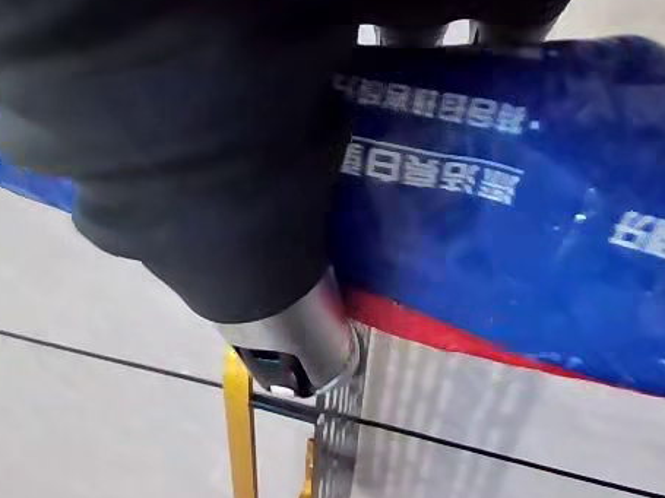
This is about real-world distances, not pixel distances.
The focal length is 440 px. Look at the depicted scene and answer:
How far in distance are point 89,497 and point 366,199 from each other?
67.4 centimetres

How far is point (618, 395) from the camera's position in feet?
0.941

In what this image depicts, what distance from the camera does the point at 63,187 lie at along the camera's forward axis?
0.383ft

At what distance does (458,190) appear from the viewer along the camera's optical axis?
79mm

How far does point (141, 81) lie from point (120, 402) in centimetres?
50.2

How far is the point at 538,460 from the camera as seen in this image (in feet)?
1.088

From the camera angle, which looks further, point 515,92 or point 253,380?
point 253,380

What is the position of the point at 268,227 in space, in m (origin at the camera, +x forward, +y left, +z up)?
(0.062, 0.009, 0.003)

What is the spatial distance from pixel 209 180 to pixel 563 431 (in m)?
0.345

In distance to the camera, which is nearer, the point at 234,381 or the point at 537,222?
the point at 537,222

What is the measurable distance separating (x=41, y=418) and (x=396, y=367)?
1.487ft

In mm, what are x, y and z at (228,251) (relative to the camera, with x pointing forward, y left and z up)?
(62, 14, 0)

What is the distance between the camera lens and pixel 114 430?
0.493 meters

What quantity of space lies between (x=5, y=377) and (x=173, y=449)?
0.219 meters

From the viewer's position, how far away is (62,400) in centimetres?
49.9

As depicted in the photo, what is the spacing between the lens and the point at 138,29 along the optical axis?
0.041m

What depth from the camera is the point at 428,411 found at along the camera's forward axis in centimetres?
34.1

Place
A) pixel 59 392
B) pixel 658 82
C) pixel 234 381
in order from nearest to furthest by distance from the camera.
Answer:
1. pixel 658 82
2. pixel 234 381
3. pixel 59 392

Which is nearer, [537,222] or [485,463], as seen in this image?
[537,222]

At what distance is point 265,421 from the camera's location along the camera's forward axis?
40.5 cm

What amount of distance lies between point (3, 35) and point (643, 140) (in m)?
0.084

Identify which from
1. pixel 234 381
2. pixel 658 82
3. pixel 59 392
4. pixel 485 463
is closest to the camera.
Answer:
pixel 658 82

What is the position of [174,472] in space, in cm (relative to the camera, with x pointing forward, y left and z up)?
(49.5, 17.5, -24.9)
